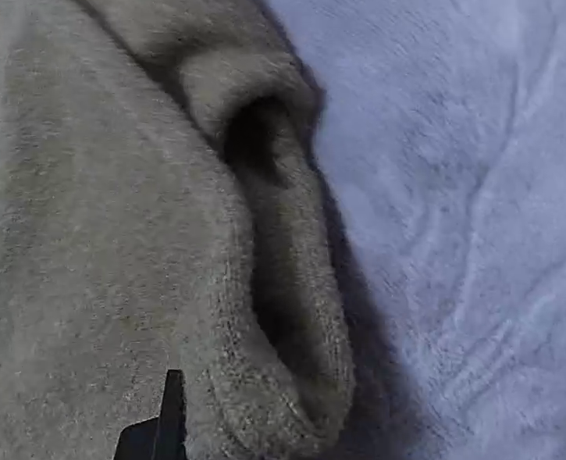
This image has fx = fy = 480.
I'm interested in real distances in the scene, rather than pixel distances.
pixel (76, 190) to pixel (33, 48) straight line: 6.8 cm
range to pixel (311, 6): 12.4 cm
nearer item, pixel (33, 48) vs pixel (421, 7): Pixel (421, 7)
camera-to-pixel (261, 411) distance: 8.2 cm
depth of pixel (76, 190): 14.2 cm
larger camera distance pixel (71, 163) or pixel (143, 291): Pixel (71, 163)
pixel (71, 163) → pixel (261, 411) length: 10.5 cm
